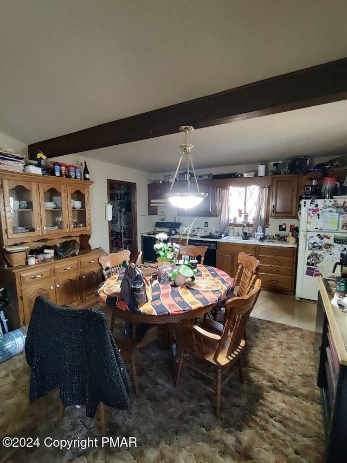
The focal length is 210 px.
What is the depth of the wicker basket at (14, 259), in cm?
241.4
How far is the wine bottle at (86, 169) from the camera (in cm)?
332.4
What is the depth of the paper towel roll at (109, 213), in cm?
388.9
